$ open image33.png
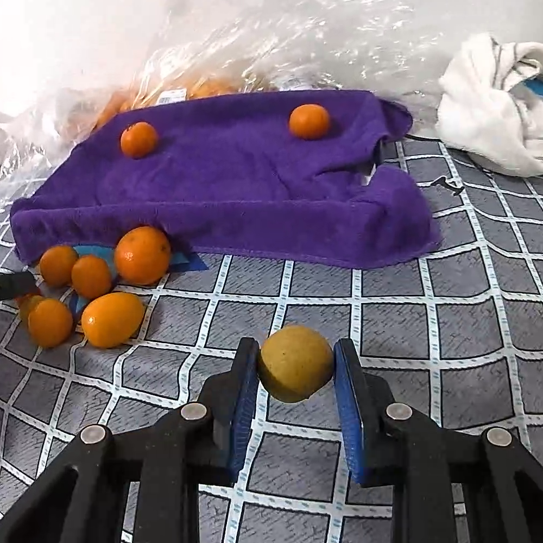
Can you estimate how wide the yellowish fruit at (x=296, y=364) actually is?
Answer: 2.8 centimeters
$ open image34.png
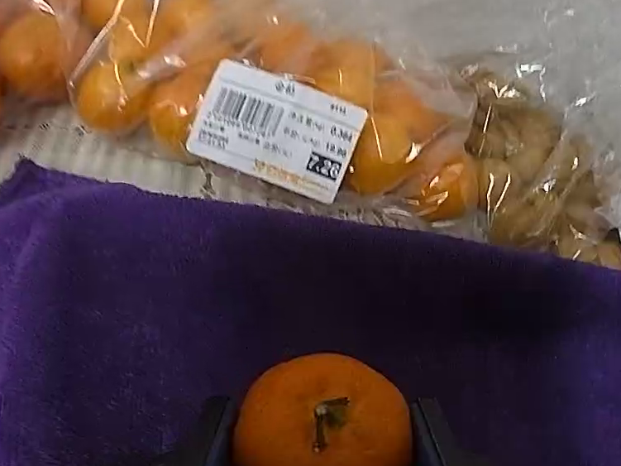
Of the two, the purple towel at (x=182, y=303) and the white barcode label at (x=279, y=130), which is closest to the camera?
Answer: the purple towel
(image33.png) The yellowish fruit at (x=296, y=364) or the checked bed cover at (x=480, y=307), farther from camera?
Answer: the checked bed cover
